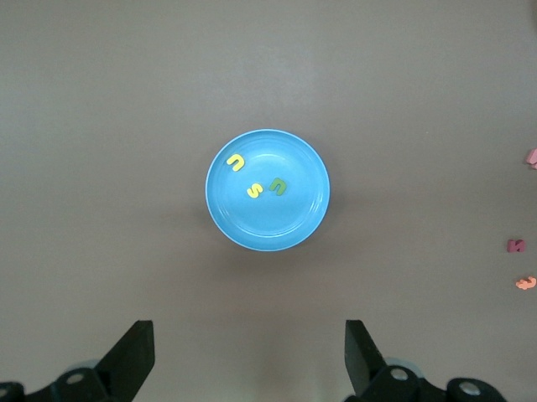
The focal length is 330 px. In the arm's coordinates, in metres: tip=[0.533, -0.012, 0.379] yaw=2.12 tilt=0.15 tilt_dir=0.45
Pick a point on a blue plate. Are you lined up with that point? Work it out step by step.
Blue plate: pixel (267, 184)
Spot straight below the gripper: (268, 187)
Error right in the image ≈ -0.002 m
Error up in the image ≈ 0.005 m
Image right, in the arm's axes = (cos(yaw), sin(yaw)) = (cos(2.12), sin(2.12)) = (-0.522, 0.853)
Image up, in the arm's axes = (-sin(yaw), cos(yaw)) = (-0.853, -0.522)
Move = error right × image right + error up × image up = -0.002 × (-0.522, 0.853) + 0.005 × (-0.853, -0.522) = (-0.003, -0.004) m
Target = tip + move = (0.533, -0.012) + (-0.003, -0.004) = (0.530, -0.016) m
Length of the move = √((-0.003)² + (-0.004)²) = 0.005 m
Lined up (within 0.02 m)? 0.005 < 0.02, so yes
